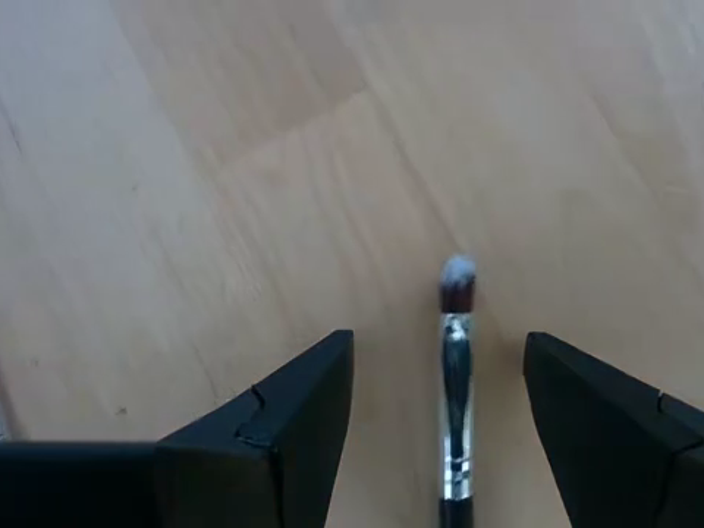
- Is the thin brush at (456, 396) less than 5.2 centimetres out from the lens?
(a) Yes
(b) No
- b
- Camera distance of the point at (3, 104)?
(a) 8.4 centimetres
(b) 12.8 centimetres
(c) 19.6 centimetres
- b
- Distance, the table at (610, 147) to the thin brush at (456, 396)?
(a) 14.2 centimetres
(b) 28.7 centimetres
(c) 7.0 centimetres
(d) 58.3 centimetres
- c
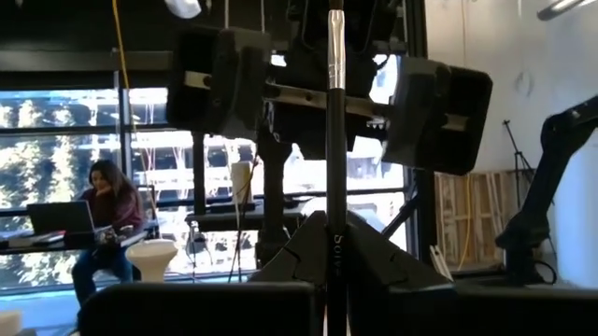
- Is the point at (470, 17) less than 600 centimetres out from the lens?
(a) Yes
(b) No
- a
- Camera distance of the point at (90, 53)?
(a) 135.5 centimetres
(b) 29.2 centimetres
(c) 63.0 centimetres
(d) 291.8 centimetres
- d
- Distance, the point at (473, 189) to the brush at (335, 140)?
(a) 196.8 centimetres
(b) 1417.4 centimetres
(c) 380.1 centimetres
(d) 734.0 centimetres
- c
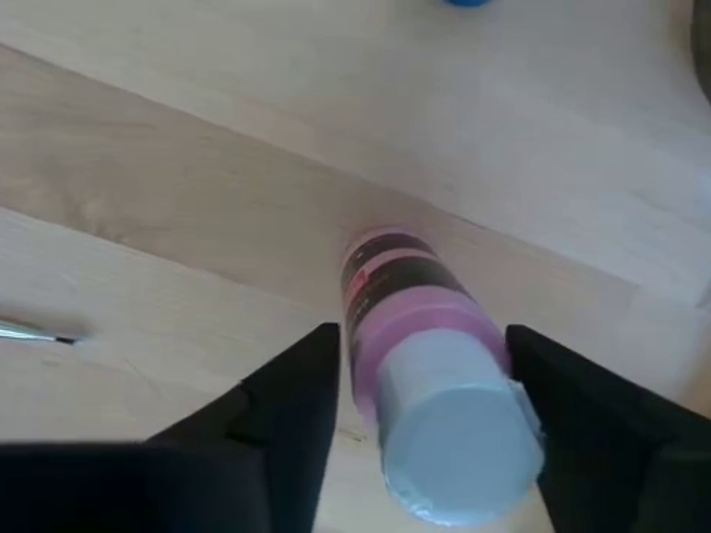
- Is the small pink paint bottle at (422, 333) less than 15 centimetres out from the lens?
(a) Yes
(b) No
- a
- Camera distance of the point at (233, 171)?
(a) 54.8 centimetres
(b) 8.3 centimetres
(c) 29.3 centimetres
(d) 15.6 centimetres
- d
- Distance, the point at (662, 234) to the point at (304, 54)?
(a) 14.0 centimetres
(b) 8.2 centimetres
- a
